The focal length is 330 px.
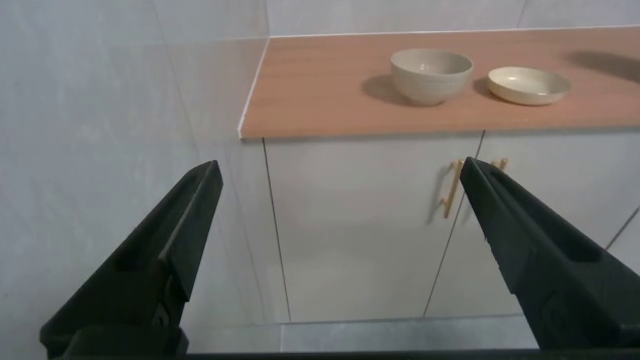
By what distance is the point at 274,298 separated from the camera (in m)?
0.88

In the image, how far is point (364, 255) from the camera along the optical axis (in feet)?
2.48

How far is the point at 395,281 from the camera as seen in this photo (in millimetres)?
835

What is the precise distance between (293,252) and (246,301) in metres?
0.20

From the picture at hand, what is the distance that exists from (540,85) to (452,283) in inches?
19.80

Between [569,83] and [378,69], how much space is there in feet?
1.22

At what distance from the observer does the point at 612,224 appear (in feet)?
2.37

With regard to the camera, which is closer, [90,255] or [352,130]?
[90,255]

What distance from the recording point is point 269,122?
53.1 centimetres

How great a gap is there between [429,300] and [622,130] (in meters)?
0.59

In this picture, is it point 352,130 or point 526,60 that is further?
point 526,60

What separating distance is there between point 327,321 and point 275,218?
494 millimetres

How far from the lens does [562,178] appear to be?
63.3 cm

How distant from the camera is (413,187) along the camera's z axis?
0.63 metres

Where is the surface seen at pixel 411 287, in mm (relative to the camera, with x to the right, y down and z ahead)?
(243, 285, 862)

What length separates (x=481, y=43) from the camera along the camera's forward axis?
89.0cm

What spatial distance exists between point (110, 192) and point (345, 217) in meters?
0.51

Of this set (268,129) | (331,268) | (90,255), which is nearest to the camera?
(90,255)

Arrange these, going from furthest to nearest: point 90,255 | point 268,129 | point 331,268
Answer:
point 331,268
point 268,129
point 90,255

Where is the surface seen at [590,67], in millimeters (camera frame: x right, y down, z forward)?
(637, -264, 761)

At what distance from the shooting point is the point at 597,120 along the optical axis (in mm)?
540

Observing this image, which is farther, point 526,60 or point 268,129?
point 526,60

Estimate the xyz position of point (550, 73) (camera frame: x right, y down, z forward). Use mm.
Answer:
(457, -210, 638)
